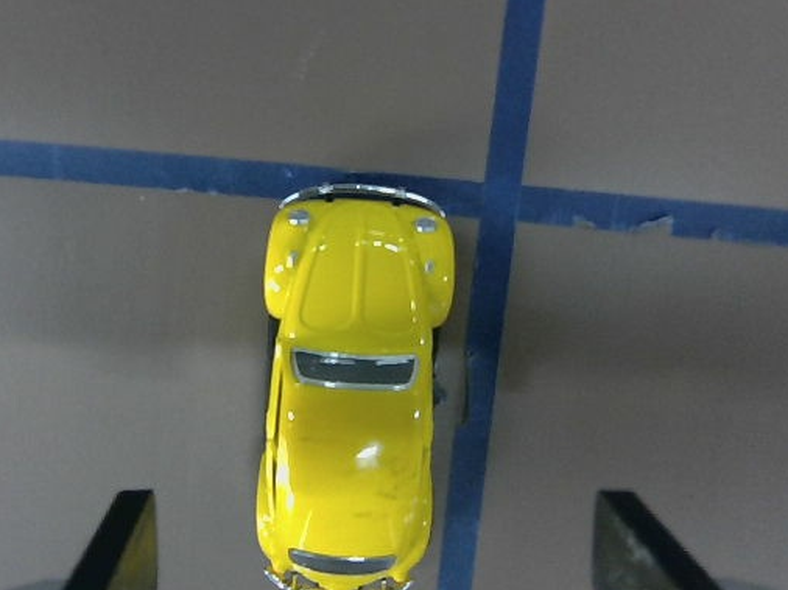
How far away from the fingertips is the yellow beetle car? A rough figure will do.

0.02 meters

